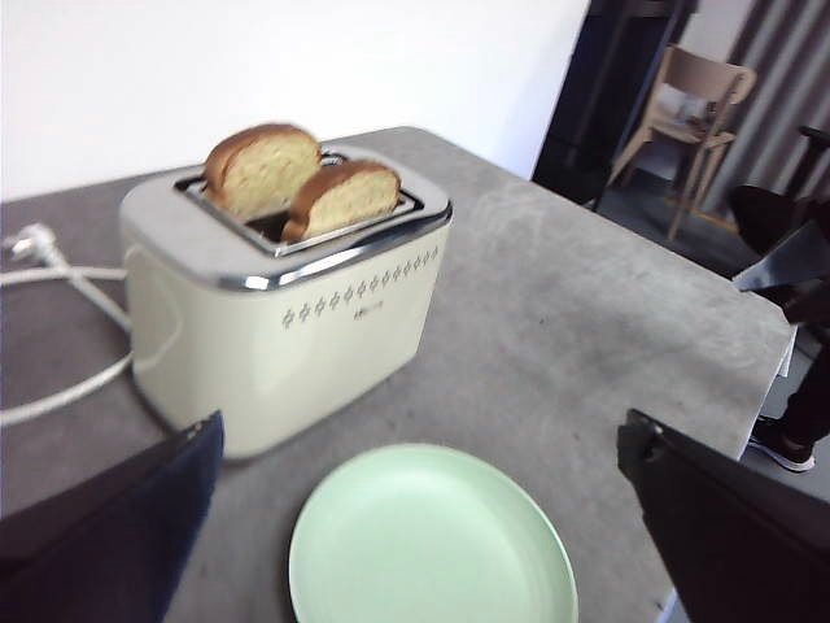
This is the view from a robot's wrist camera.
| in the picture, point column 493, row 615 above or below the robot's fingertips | below |
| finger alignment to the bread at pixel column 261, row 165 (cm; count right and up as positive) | [-12, +2] |
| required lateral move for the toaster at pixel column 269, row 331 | left |
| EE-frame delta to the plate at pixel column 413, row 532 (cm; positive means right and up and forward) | [-1, -24, +24] |
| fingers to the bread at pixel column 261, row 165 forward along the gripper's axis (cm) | 34 |
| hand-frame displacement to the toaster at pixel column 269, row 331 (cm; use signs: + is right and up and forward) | [-10, -8, +24] |
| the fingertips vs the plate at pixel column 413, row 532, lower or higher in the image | higher |
